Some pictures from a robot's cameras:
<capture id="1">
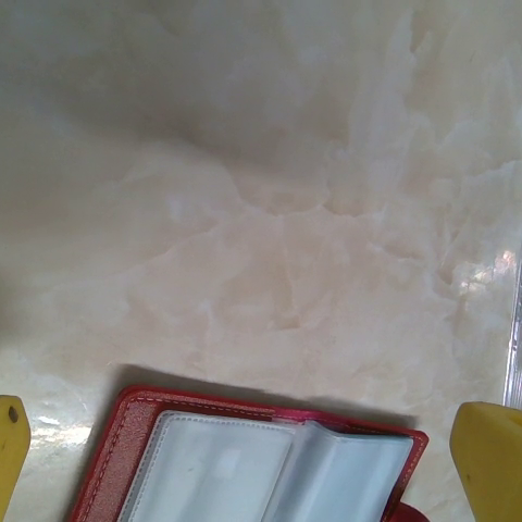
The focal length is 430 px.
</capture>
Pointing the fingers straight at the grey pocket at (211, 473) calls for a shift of 10mm to the left and 63mm down.
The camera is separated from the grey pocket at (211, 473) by 154mm.
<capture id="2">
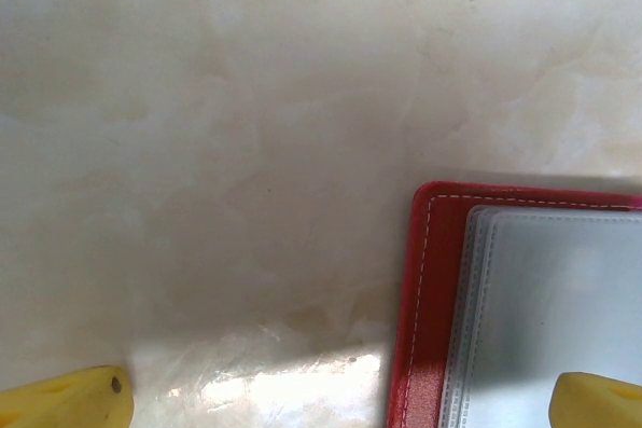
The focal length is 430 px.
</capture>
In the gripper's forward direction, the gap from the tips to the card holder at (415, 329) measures 13mm.
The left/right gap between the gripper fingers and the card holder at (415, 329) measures 18mm to the right.
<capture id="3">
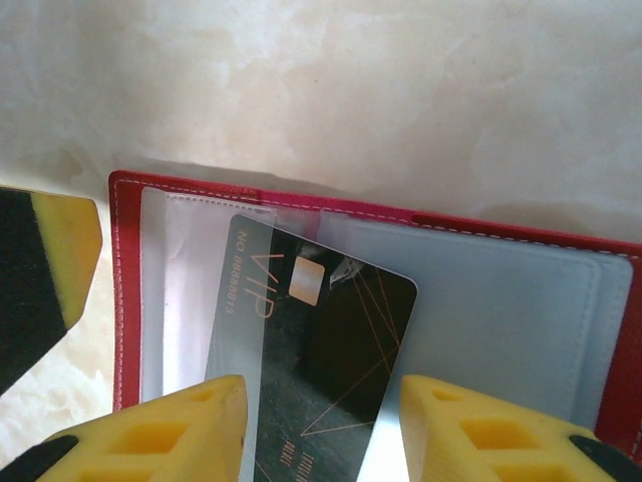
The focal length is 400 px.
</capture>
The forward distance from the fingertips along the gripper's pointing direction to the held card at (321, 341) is 14mm.
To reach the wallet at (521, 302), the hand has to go right.
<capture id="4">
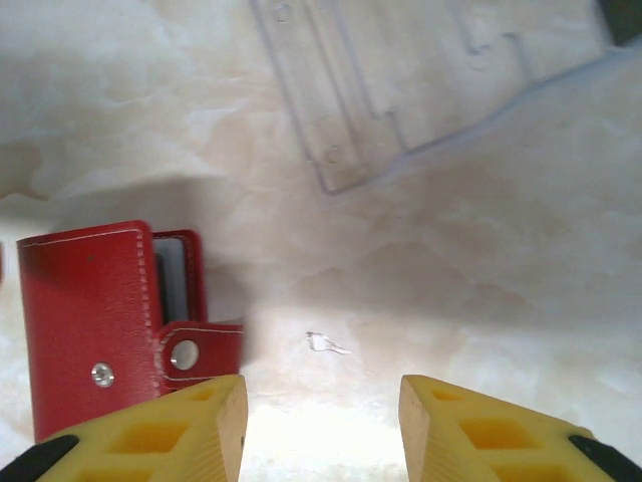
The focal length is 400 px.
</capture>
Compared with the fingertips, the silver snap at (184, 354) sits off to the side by 46mm to the left.
